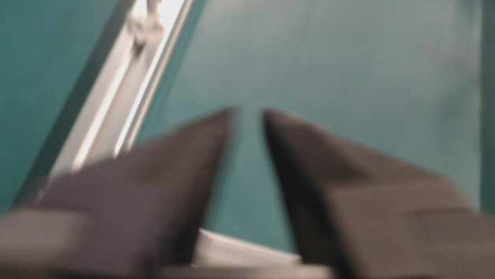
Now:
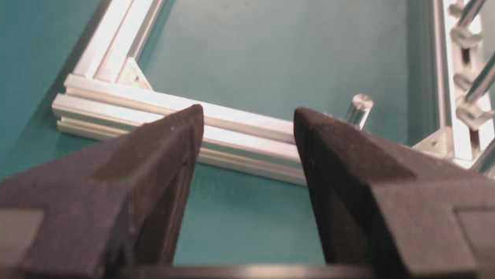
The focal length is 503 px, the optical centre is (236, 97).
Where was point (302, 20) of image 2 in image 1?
[345, 85]
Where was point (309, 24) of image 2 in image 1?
[353, 92]
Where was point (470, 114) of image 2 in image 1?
out of view
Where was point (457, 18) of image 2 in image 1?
out of view
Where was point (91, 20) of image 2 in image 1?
[78, 87]
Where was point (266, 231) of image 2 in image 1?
out of view
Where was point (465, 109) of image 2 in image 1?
out of view
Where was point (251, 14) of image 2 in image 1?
[280, 77]
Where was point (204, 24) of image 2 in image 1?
[220, 93]
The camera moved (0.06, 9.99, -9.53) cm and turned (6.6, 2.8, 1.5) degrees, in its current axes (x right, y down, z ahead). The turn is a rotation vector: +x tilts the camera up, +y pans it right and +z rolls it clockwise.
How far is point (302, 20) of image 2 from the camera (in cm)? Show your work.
Match in image 1: (345, 85)
Lens distortion: small
With the camera's turn undone = (345, 85) rotated by (-6.6, -2.8, -1.5) degrees = (320, 140)
Disparity in y = 140 − 20 = 120 px
Pixels from centre = 140 − 97 = 43 px
Depth = (focal length × move down − pixels from centre × move ahead) ÷ disparity = (503 × 9.99 − 43 × (-9.53)) ÷ 120 = (5024.97 − (-409.79)) ÷ 120 = 5434.76 ÷ 120 = 45.3 cm
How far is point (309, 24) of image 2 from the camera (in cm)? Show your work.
Match in image 1: (353, 92)
Lens distortion: small
With the camera's turn undone = (353, 92) rotated by (-6.6, -2.8, -1.5) degrees = (328, 147)
Disparity in y = 147 − 24 = 123 px
Pixels from centre = 147 − 97 = 50 px
Depth = (focal length × move down − pixels from centre × move ahead) ÷ disparity = (503 × 9.99 − 50 × (-9.53)) ÷ 123 = (5024.97 − (-476.5)) ÷ 123 = 5501.47 ÷ 123 = 44.7 cm
